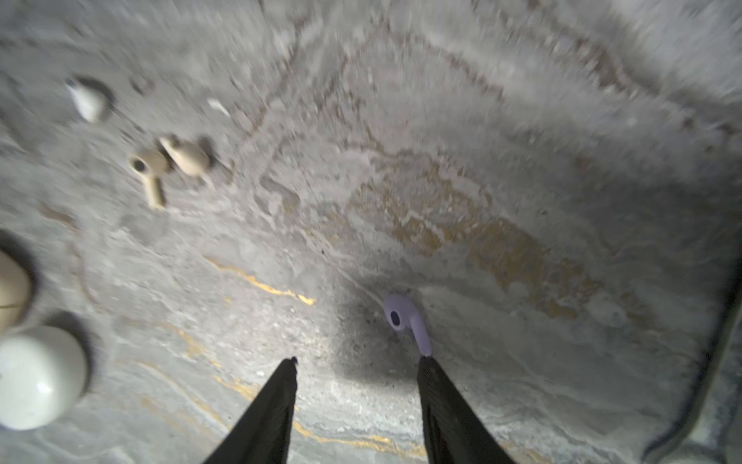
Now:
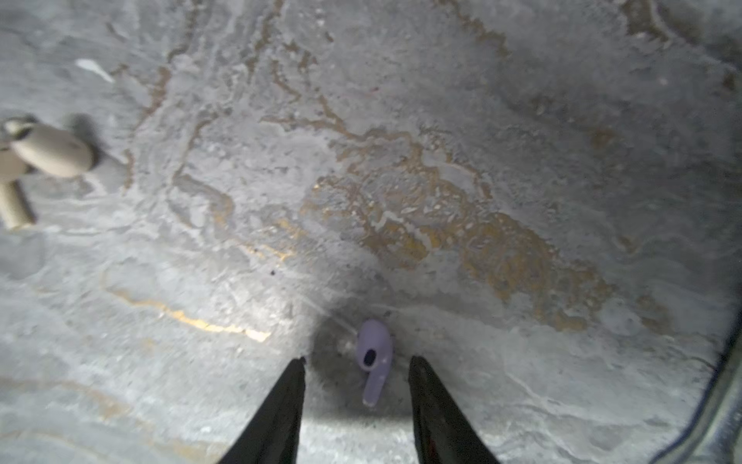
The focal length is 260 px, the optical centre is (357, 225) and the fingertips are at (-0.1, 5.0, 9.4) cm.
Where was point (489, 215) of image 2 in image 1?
[491, 217]
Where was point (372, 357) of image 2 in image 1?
[397, 320]
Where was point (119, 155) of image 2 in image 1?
[226, 162]
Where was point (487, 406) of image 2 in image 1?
[489, 379]
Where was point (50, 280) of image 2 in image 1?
[167, 247]
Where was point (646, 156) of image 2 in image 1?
[621, 178]
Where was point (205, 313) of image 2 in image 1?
[270, 279]
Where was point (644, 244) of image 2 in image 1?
[625, 249]
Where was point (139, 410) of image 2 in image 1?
[213, 351]
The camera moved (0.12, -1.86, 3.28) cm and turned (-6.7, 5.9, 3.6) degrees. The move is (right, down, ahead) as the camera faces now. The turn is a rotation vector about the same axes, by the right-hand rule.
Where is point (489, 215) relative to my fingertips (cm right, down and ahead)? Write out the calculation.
Same point in image 1: (491, 217)
Lens distortion: small
Corrected for the turn = (491, 217) rotated by (6.7, -5.9, -3.6) degrees = (458, 180)
Disparity in y = 180 - 215 = -35 px
Pixels from centre = 180 - 225 = -45 px
Depth = (focal length * move down - pixels from centre * move ahead) / disparity = (260 * (-1.86) - (-45) * 3.28) / (-35) = (-483.6 - (-147.6)) / (-35) = -336 / (-35) = 9.6 cm
Right of the camera = (x - centre x) * depth / focal length = (489 - 357) * 9.6 / 260 = 4.9 cm
Down from the camera = (y - centre y) * depth / focal length = (215 - 225) * 9.6 / 260 = -0.4 cm
Offset = (right, down, depth) - fingertips = (4.9, -0.4, 9.6) - (-0.1, 5.0, 9.4) = (5.0, -5.4, 0.2) cm
If I closed now, would that point be between the fingertips? no
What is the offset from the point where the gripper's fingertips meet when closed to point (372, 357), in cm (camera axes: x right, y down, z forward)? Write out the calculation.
Same point in image 1: (397, 320)
Lens distortion: small
Corrected for the turn = (397, 320) rotated by (6.7, -5.9, -3.6) degrees = (374, 284)
Disparity in y = 284 - 357 = -73 px
Pixels from centre = 284 - 225 = 59 px
Depth = (focal length * move down - pixels from centre * move ahead) / disparity = (260 * (-1.86) - 59 * 3.28) / (-73) = (-483.6 - 193.52) / (-73) = -677.12 / (-73) = 9.3 cm
Right of the camera ≈ 0.5 cm
Down from the camera ≈ 4.4 cm
Offset = (right, down, depth) - fingertips = (0.5, 4.4, 9.3) - (-0.1, 5.0, 9.4) = (0.6, -0.6, -0.1) cm
If I closed now, would that point be between the fingertips? yes
